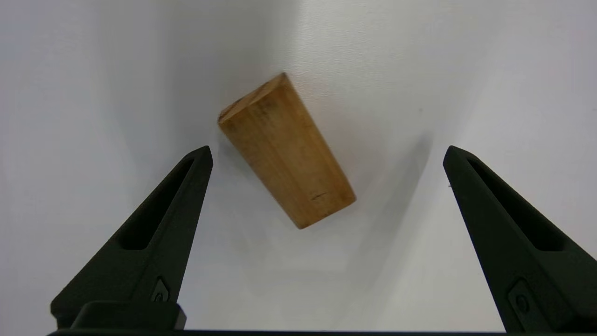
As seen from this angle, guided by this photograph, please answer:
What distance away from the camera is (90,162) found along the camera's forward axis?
0.524ft

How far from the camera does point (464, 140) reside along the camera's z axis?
0.518 ft

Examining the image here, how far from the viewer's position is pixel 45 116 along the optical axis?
0.15 m

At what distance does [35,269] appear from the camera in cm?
18.6

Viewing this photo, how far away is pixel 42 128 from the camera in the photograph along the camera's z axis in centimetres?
14.9

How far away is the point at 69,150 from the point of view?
156mm

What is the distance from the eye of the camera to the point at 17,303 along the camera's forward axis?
0.643 ft

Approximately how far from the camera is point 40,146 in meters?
0.15

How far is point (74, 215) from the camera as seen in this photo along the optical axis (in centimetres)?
17.3
